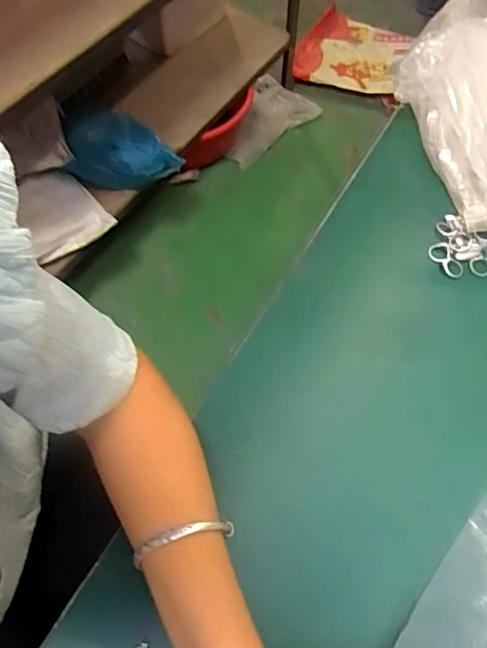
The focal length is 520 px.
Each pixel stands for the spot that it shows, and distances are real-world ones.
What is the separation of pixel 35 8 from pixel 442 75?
87.6 centimetres

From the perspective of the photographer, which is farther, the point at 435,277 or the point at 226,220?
the point at 226,220

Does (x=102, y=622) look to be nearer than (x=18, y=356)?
No

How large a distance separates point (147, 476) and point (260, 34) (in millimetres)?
1591

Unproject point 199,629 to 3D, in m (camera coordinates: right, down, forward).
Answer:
(-0.024, 0.163, 0.274)

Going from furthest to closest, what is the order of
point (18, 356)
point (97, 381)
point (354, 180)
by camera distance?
point (354, 180) > point (97, 381) > point (18, 356)

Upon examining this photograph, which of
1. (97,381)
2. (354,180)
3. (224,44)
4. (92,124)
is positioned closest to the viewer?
(97,381)

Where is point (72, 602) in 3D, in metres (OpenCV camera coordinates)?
(-0.120, 0.196, 0.363)

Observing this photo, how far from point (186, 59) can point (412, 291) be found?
134.8 centimetres

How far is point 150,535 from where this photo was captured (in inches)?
12.19

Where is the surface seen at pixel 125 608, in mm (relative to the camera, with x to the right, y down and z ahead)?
(-83, 200, 361)

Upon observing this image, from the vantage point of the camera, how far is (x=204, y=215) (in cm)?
142.9

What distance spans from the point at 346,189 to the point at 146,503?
15.70 inches

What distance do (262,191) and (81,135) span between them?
0.530 m

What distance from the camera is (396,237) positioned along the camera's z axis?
53.9 centimetres

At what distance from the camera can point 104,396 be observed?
13.07 inches

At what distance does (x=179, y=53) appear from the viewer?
158.6cm

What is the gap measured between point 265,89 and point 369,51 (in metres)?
0.434

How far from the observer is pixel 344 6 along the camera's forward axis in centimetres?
231.1

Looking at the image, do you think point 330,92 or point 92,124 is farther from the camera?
point 330,92

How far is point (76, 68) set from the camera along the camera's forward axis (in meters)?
1.344

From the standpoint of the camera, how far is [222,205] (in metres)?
1.467

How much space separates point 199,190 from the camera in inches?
59.21
